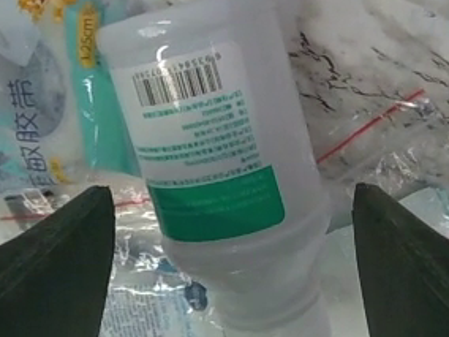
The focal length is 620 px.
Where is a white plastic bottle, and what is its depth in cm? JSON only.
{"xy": [201, 71], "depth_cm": 13.6}
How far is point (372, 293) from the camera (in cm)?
11.9
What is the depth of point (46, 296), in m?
0.098
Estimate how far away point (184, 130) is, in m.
0.140
